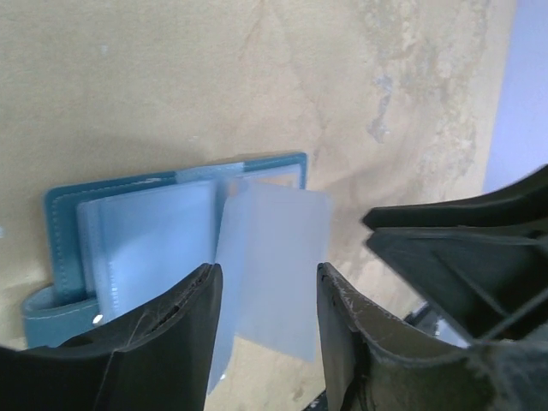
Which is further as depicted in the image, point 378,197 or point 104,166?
point 378,197

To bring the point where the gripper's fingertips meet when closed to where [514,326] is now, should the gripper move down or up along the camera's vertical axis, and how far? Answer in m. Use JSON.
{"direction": "down", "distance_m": 0.037}

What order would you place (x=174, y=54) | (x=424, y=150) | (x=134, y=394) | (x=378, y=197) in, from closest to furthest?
(x=134, y=394) < (x=174, y=54) < (x=378, y=197) < (x=424, y=150)

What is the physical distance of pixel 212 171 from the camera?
195 millimetres

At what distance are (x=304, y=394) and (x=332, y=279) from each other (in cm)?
25.5

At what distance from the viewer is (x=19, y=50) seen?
0.431 feet

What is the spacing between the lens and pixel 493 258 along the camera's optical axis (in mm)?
187

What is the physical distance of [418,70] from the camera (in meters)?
0.341

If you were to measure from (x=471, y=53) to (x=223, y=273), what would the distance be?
40.7cm

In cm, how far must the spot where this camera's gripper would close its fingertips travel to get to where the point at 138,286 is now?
6.4

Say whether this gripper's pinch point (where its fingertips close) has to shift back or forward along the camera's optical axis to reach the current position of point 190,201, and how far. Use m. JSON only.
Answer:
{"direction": "forward", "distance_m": 0.034}

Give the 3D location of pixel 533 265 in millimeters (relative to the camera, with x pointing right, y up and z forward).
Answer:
(133, -30, 181)

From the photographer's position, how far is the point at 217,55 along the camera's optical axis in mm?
187

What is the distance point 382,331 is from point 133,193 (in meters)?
0.123

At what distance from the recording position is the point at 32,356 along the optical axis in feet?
0.131

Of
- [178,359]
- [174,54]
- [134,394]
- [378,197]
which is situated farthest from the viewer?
[378,197]

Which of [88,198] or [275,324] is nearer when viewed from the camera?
[88,198]

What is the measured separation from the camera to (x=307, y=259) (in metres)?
0.179

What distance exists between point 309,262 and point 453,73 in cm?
33.3

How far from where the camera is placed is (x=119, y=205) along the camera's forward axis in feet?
0.512

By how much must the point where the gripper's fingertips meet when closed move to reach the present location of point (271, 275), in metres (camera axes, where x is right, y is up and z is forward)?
(0.001, -0.008, 0.035)

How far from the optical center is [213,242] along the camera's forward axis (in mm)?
197

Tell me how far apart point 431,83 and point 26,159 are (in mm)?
353

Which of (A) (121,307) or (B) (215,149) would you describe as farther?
(B) (215,149)

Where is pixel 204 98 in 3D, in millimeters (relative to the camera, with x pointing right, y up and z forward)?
(-35, 54, 188)

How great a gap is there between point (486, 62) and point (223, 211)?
44.7cm

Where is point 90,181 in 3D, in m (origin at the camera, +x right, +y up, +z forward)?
(-0.078, 0.010, 0.158)
